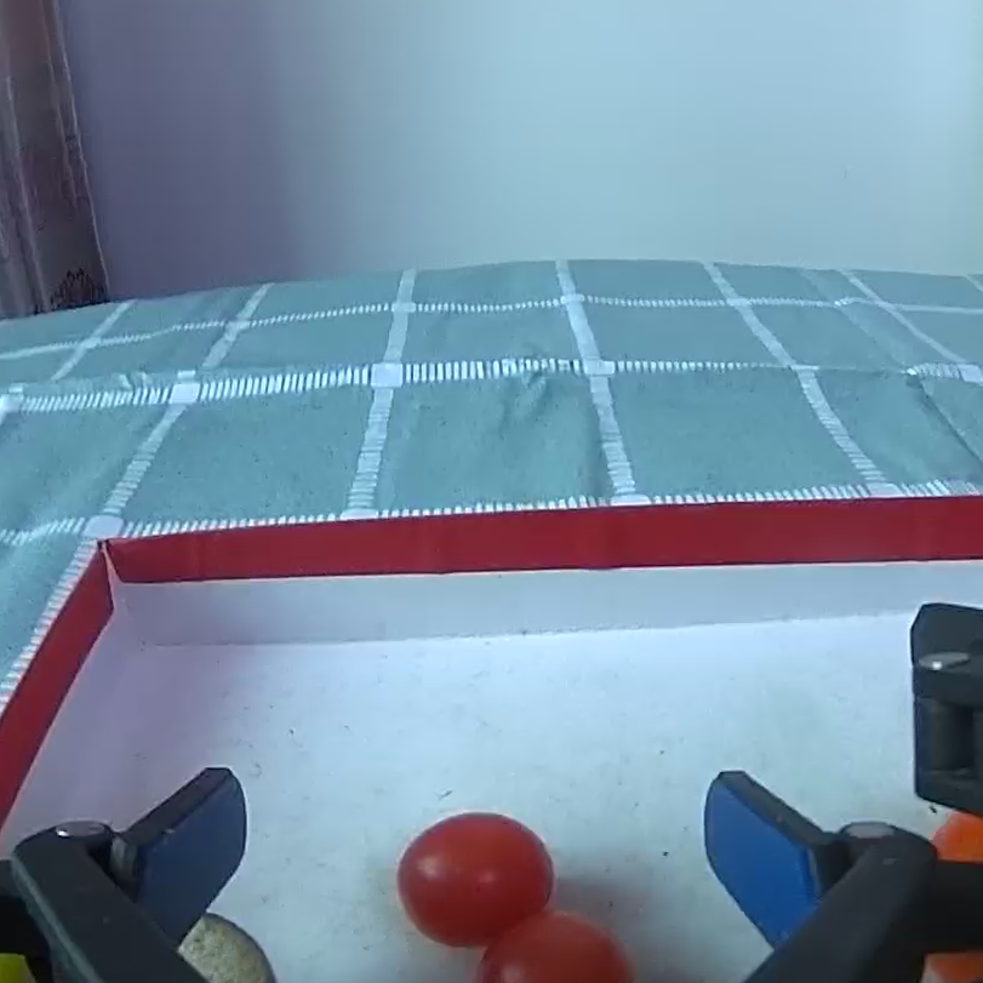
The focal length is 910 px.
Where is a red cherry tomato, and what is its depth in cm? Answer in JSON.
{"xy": [472, 878], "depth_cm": 15.4}
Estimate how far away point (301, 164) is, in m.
1.044
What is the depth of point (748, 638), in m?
0.233
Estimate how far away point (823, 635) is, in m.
0.231
